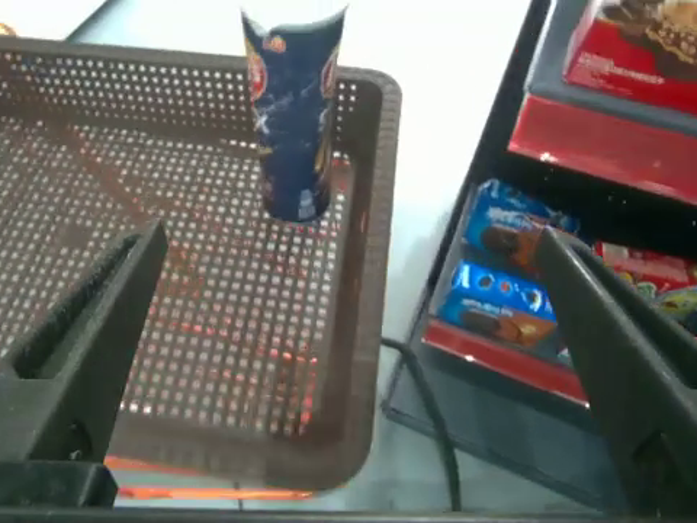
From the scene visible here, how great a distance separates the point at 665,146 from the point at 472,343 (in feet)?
1.122

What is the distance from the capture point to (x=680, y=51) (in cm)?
27.8

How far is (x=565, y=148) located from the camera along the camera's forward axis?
0.318 metres

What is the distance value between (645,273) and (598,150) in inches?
12.97

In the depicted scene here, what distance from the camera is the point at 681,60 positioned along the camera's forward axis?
0.281m

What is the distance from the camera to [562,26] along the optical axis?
0.318 metres

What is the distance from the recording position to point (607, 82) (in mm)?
300

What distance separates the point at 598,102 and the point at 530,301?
28.0cm

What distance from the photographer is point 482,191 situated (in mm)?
619

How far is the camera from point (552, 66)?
1.018 ft

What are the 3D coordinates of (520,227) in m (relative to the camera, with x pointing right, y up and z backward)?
(0.211, 0.041, -0.608)

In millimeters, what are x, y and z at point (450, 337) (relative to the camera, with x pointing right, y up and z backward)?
(126, -95, -603)

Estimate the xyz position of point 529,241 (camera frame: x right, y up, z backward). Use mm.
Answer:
(225, 24, -618)

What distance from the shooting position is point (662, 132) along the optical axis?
0.300 m

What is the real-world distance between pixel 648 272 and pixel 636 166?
0.317m

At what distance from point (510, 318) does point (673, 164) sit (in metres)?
0.273

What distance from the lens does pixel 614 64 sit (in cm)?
29.2
